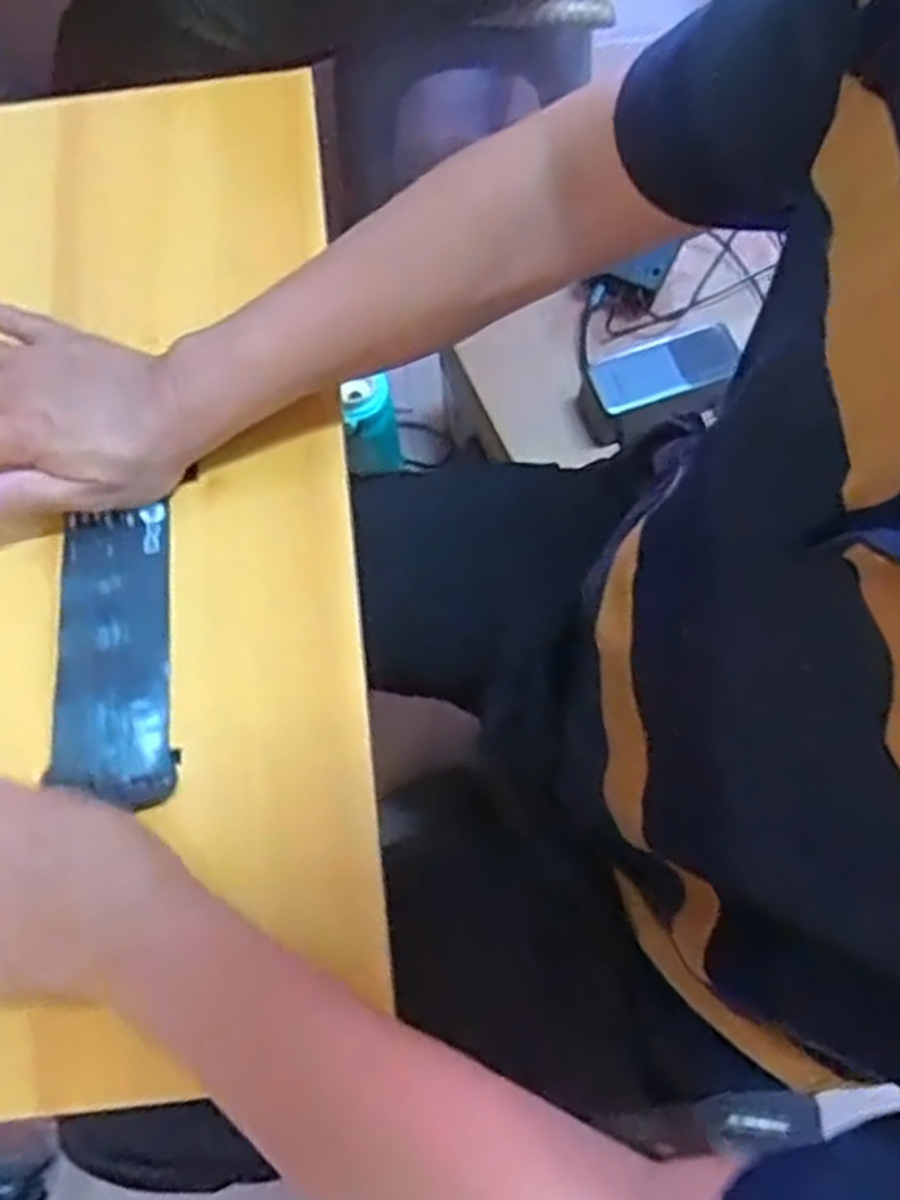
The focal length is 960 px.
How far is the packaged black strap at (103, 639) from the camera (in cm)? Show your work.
Endpoints: (160, 502), (134, 812)
True size ≈ 16.4 cm
Apparent size = √((160 - 134)² + (812 - 502)²) = 311 px
Distance = focal length · true size / apparent size = 960 · 16.4 / 311 = 50.6 cm
